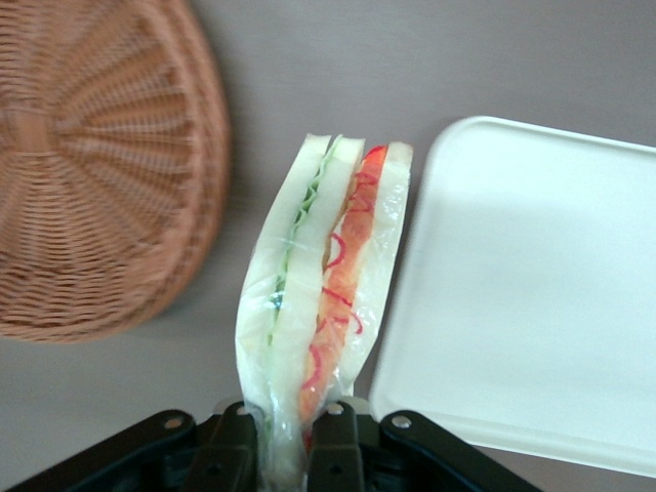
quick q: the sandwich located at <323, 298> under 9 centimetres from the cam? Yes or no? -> No.
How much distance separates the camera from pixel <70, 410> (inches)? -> 14.8 inches.
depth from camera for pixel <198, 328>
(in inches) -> 13.4 inches.
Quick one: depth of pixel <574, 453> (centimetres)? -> 35.5 centimetres.
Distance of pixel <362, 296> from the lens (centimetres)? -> 12.4 centimetres.
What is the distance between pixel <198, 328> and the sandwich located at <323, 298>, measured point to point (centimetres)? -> 25.2 centimetres.
